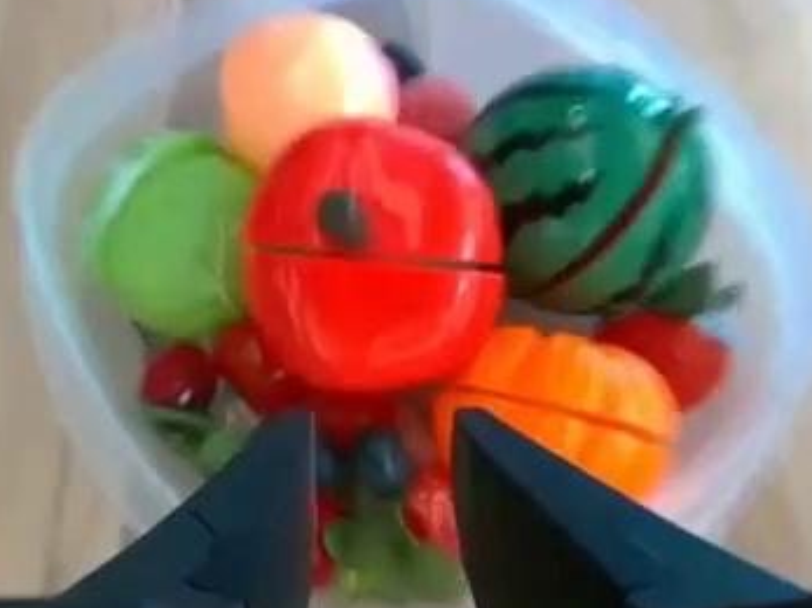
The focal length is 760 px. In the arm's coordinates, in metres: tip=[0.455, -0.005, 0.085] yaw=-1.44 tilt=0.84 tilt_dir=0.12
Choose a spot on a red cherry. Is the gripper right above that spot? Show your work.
Red cherry: pixel (429, 496)
Spot straight below the gripper: (368, 521)
Error right in the picture ≈ 0.013 m
Error up in the picture ≈ 0.004 m
Picture right, in the arm's axes = (cos(yaw), sin(yaw)) = (cos(-1.44), sin(-1.44)) = (0.130, -0.991)
Picture up, in the arm's axes = (-sin(yaw), cos(yaw)) = (0.991, 0.130)
Move = error right × picture right + error up × picture up = 0.013 × (0.130, -0.991) + 0.004 × (0.991, 0.130) = (0.006, -0.012) m
New position = tip + move = (0.455, -0.005) + (0.006, -0.012) = (0.461, -0.017) m
Distance to move = √(0.006² + (-0.012)²) = 0.013 m
Lined up (within 0.02 m)? 0.013 < 0.02, so yes
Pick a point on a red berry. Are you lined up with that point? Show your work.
Red berry: pixel (689, 356)
Spot straight below the gripper: (368, 521)
Error right in the picture ≈ 0.065 m
Error up in the picture ≈ 0.030 m
Picture right, in the arm's axes = (cos(yaw), sin(yaw)) = (cos(-1.44), sin(-1.44)) = (0.130, -0.991)
Picture up, in the arm's axes = (-sin(yaw), cos(yaw)) = (0.991, 0.130)
Move = error right × picture right + error up × picture up = 0.065 × (0.130, -0.991) + 0.030 × (0.991, 0.130) = (0.038, -0.061) m
New position = tip + move = (0.455, -0.005) + (0.038, -0.061) = (0.493, -0.066) m
Distance to move = √(0.038² + (-0.061)²) = 0.072 m
Lined up (within 0.02 m)? 0.072 ≥ 0.02, so no
